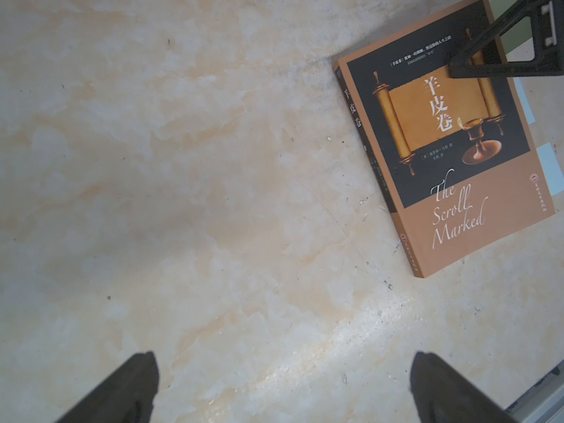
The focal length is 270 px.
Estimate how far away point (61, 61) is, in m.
0.203
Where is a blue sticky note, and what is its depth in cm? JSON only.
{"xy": [553, 174], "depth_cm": 29.4}
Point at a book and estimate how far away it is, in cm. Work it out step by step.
Location: (450, 149)
Edges: (407, 28), (492, 242)
Size in the image = √((492 − 407)² + (242 − 28)²) = 230 px
Real size ≈ 20.2 cm
Depth = focal length × real size ÷ size in the image = 270 × 20.2 ÷ 230 = 23.7 cm
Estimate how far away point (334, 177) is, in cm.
24.7
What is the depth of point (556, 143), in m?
0.325
